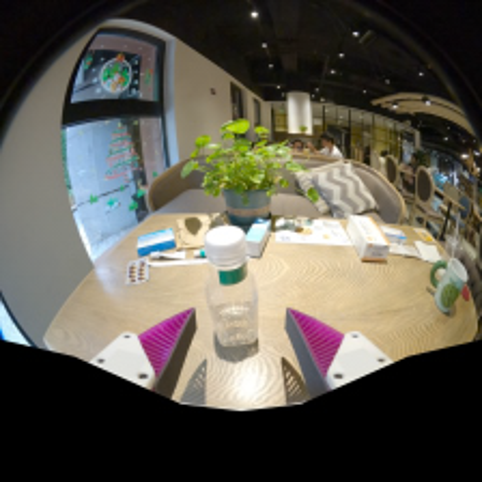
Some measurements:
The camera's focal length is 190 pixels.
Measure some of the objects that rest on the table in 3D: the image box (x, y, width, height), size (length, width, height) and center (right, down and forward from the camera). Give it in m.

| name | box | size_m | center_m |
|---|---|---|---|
| clear plastic bottle | [204, 226, 54, 120] | [0.052, 0.044, 0.161] | [-0.008, 0.069, 0.207] |

